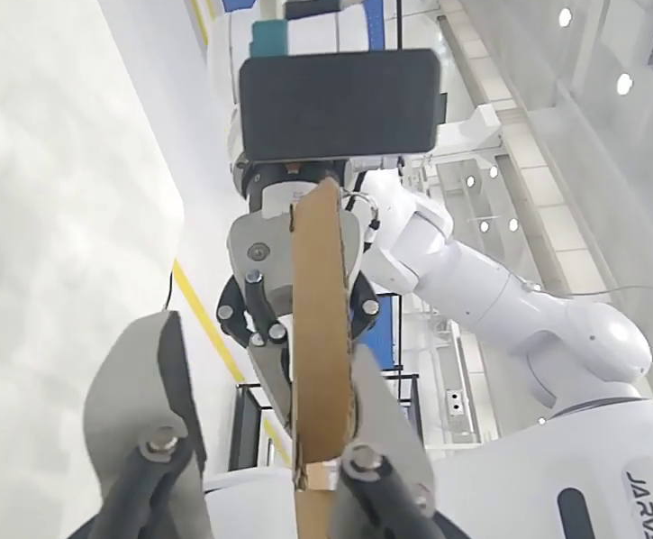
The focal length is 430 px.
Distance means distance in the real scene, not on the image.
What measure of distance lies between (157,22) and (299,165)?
234.8 centimetres

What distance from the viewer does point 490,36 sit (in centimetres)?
632.9

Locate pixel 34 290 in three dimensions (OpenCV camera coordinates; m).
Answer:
(-0.241, 0.014, 0.332)

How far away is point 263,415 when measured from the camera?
2.930 m

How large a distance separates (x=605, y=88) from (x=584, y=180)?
87.9cm

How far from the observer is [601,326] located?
531mm

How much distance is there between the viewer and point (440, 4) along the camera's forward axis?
6515 millimetres

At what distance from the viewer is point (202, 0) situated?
2.801 meters

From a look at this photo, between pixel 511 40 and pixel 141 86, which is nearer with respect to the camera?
pixel 141 86

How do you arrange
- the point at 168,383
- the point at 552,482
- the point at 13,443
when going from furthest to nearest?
1. the point at 552,482
2. the point at 13,443
3. the point at 168,383

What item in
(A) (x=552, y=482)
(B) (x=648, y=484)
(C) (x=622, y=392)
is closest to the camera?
(B) (x=648, y=484)

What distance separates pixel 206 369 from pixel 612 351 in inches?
77.57

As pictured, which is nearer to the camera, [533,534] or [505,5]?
[533,534]

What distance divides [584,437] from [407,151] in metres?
0.399

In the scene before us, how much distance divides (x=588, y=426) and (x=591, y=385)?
0.108m

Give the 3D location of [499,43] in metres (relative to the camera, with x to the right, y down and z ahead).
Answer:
(2.169, -2.822, 6.236)

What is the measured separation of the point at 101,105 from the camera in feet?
1.580

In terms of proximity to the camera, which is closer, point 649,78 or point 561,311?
point 561,311

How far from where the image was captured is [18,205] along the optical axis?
33.0 cm

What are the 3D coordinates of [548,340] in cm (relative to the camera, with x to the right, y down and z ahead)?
(27.7, 8.9, 56.1)

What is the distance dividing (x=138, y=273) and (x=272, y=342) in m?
0.361

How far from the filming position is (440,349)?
205.77 inches

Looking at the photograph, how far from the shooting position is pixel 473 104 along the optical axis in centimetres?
620.2
